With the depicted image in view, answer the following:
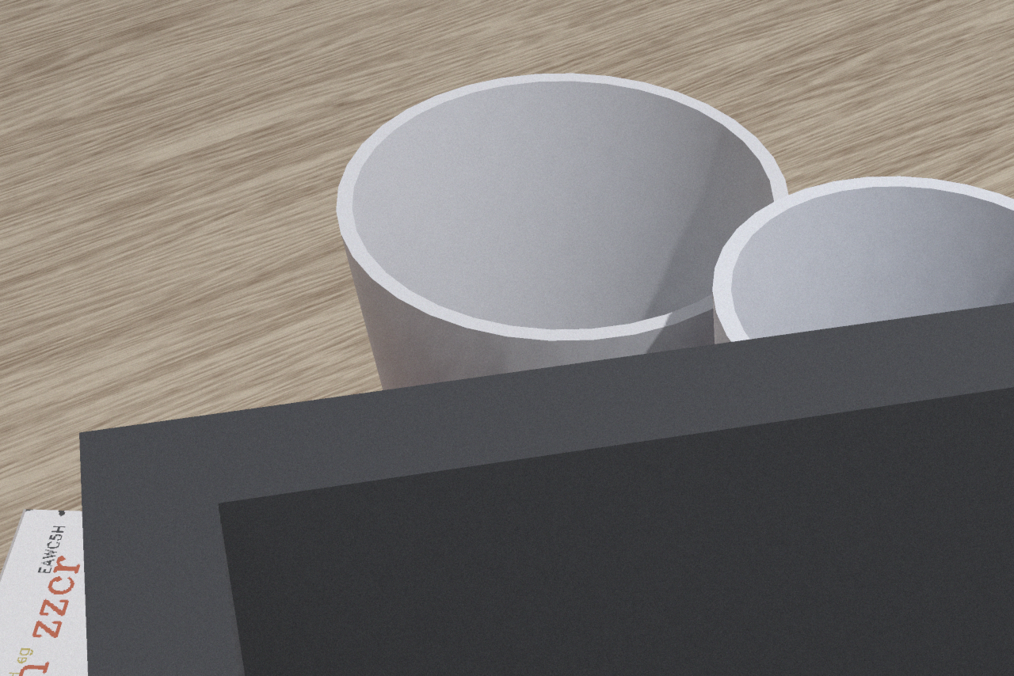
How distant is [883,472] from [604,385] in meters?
0.032

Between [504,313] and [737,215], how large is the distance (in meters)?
0.063

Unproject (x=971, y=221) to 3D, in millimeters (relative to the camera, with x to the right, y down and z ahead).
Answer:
(80, -20, 326)

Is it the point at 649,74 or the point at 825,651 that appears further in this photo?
the point at 649,74

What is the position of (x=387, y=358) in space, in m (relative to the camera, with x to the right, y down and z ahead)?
(-0.023, 0.004, 0.357)

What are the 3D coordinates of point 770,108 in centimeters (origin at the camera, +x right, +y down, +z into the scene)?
(25.2, -21.9, 180.4)

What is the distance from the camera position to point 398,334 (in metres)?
0.345

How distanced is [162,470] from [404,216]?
0.201 m

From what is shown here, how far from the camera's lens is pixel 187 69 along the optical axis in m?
1.870

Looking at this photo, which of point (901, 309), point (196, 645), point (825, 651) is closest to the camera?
point (196, 645)

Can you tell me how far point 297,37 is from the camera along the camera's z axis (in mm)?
1913

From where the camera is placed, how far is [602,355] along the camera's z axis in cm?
33.0

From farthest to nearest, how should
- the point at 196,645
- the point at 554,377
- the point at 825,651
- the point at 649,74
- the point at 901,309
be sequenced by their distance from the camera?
the point at 649,74 → the point at 901,309 → the point at 825,651 → the point at 554,377 → the point at 196,645

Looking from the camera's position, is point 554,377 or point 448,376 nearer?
point 554,377

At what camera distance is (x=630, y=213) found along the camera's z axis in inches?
15.81

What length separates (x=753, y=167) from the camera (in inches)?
14.54

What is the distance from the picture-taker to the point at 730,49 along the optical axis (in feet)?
6.189

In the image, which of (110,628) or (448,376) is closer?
(110,628)

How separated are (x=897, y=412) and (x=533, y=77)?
8.16 inches

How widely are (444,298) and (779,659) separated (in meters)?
0.197

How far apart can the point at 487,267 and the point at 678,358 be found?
209 mm

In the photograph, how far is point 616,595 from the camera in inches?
8.10

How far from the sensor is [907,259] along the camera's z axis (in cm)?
33.4
